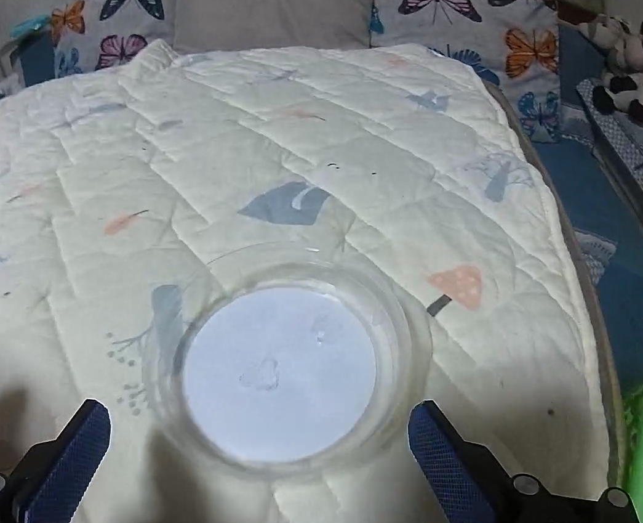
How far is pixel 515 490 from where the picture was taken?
0.07 metres

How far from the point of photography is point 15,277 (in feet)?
0.56

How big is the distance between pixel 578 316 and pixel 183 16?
3.879ft

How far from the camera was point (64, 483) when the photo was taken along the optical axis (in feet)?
0.21

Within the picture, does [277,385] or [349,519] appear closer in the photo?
[349,519]

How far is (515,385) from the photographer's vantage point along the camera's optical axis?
0.13 meters

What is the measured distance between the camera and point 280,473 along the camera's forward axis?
0.365 feet

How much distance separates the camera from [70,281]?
168 millimetres

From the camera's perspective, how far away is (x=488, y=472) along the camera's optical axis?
7.4cm

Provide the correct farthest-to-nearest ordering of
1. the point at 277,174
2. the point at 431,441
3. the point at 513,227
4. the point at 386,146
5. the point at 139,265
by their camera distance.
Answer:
the point at 386,146 → the point at 277,174 → the point at 513,227 → the point at 139,265 → the point at 431,441

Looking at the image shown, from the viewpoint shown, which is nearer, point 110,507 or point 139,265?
point 110,507

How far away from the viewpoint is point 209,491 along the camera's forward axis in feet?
0.35

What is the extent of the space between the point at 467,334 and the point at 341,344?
0.05 metres

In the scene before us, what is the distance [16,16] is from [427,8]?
5.472 feet

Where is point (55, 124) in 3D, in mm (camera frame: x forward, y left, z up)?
(322, 282, 161)

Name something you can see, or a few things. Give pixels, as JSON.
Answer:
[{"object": "clear plastic lid", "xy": [287, 369]}]

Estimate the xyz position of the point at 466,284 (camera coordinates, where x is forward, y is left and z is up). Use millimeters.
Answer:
(167, -67, -9)

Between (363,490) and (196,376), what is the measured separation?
0.08m
